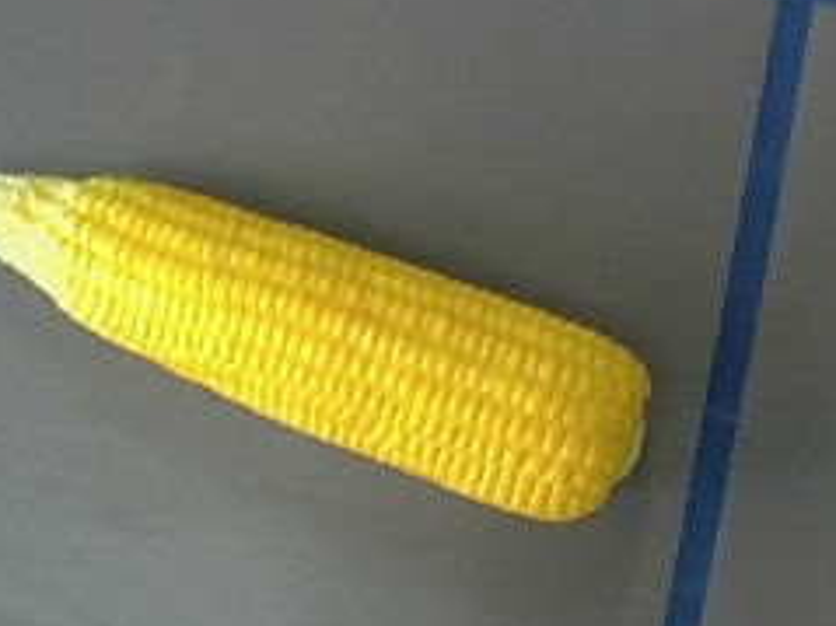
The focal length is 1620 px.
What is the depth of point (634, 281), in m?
0.43
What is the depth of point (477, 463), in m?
0.39
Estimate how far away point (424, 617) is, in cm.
43.7
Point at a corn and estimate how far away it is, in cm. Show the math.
Location: (445, 379)
Edges: (263, 409), (325, 234)
Size in pixels = √((325 − 263)² + (409 − 234)²) = 186 px
Actual size ≈ 4.6 cm
Depth = focal length × actual size / size in pixels = 1620 × 4.6 / 186 = 40.1 cm
